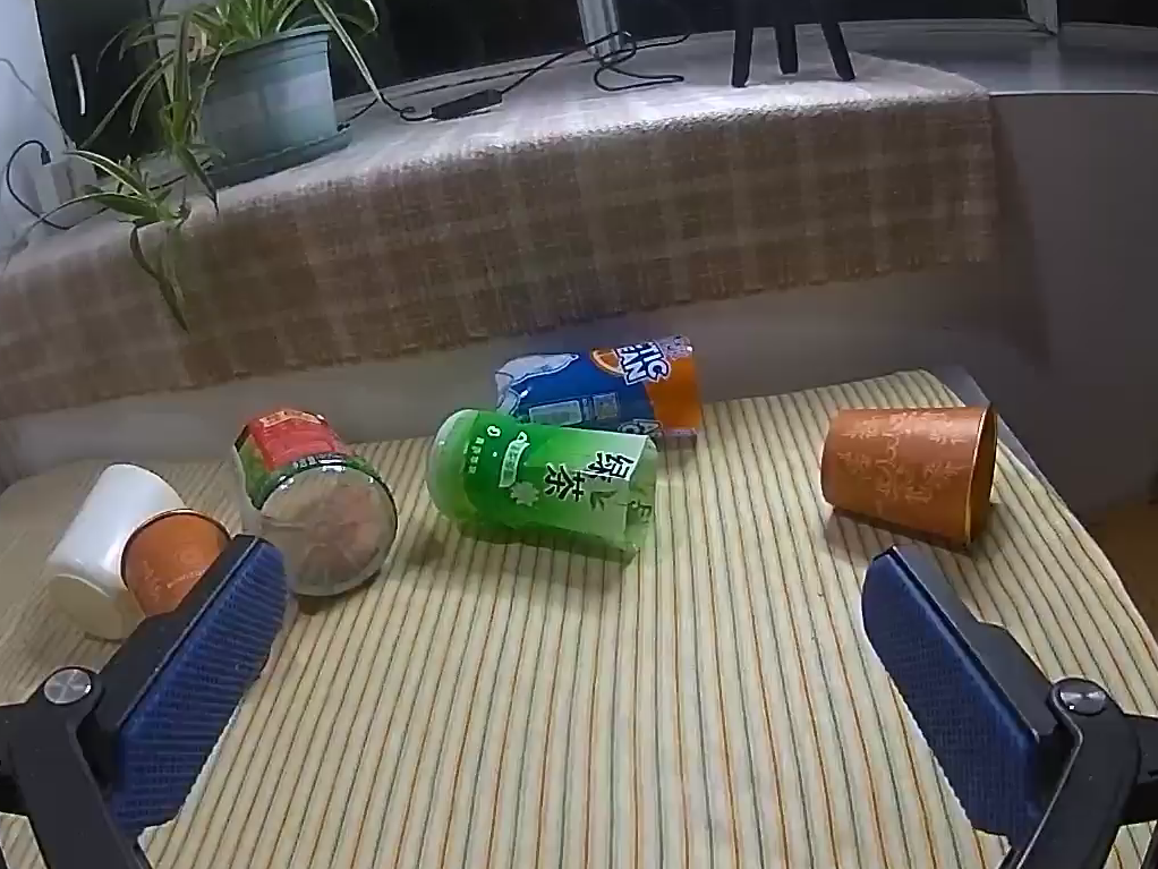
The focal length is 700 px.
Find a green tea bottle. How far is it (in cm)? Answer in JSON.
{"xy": [565, 488], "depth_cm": 35.4}
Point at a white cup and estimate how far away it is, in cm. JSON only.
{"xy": [87, 590], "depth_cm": 31.8}
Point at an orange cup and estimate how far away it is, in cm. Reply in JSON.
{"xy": [169, 550], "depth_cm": 31.8}
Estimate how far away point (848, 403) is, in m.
0.452
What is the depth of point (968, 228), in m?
0.447
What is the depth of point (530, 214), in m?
0.456
